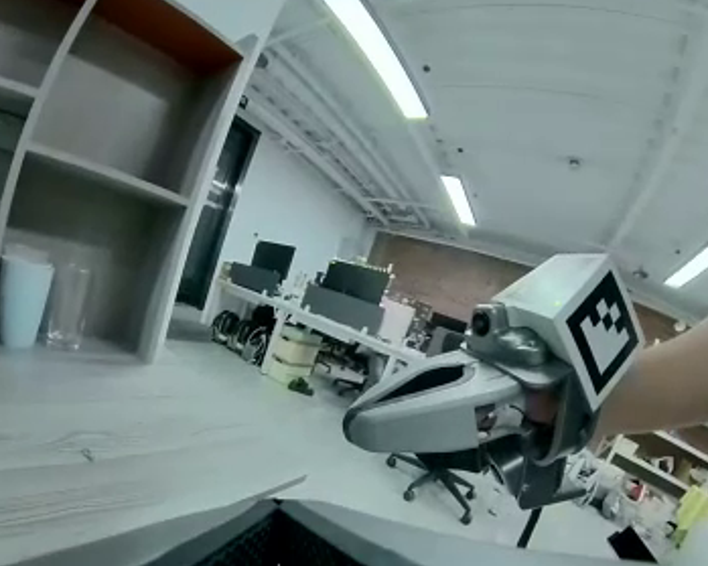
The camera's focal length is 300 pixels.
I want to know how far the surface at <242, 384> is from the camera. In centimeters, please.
Estimated at 232 cm.
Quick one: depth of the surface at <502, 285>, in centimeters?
It's roughly 454 cm from the lens.
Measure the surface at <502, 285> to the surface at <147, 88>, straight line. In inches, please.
Estimated: 190 in.
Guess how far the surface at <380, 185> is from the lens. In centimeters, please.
Estimated at 450 cm.
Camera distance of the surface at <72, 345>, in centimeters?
35 cm or so.
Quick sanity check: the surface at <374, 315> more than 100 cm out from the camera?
yes
